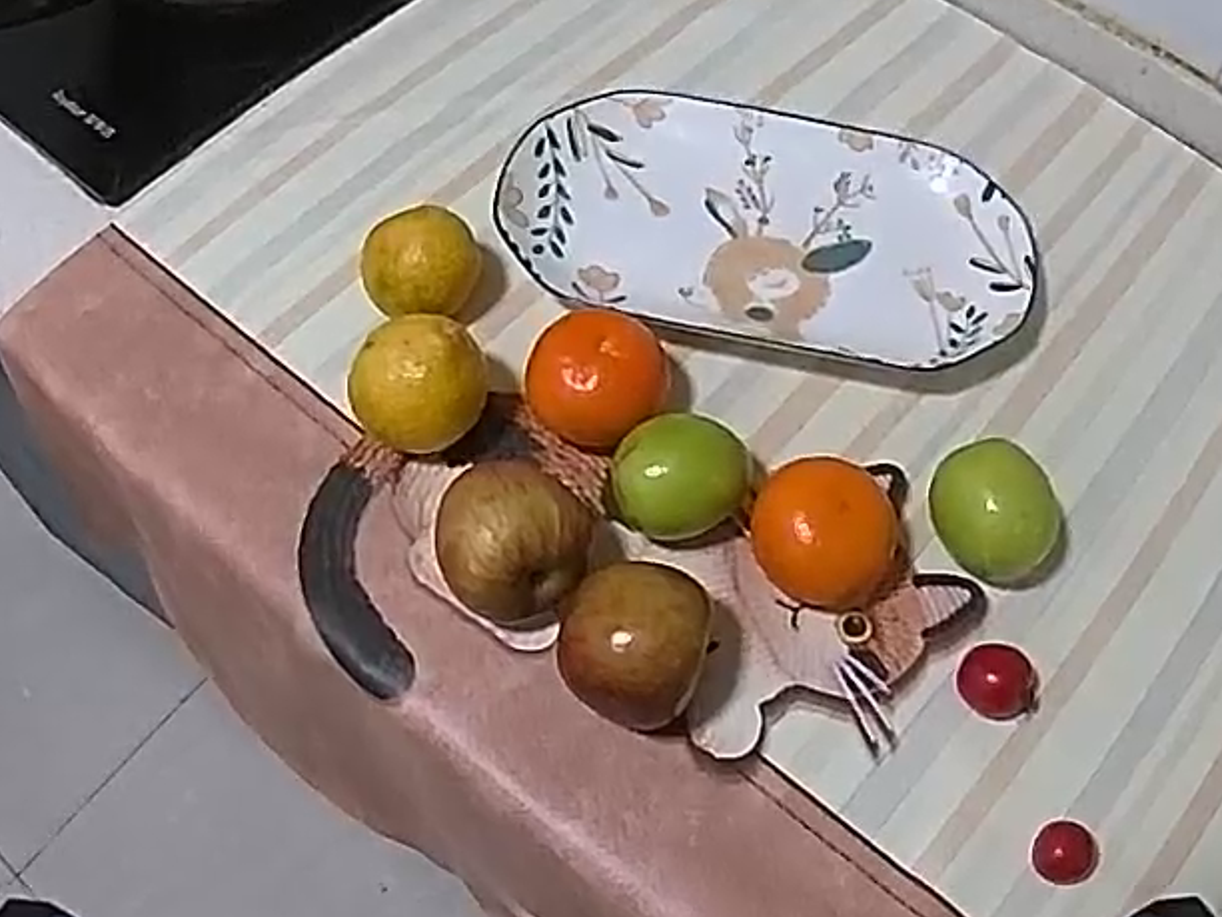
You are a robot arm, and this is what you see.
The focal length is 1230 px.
1. What's the end-to-end length of the oval floral plate (inches)?
11.2 inches
